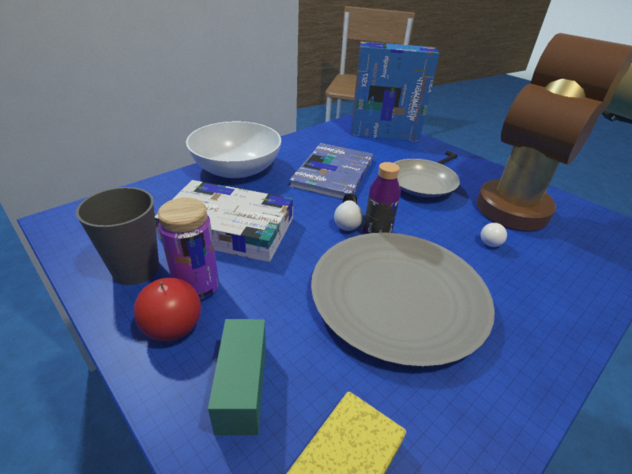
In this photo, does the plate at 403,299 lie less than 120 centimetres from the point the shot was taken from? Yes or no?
yes
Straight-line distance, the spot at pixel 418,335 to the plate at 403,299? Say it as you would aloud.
six centimetres
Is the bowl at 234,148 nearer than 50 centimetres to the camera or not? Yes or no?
no
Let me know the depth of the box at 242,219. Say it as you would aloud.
sixty-one centimetres
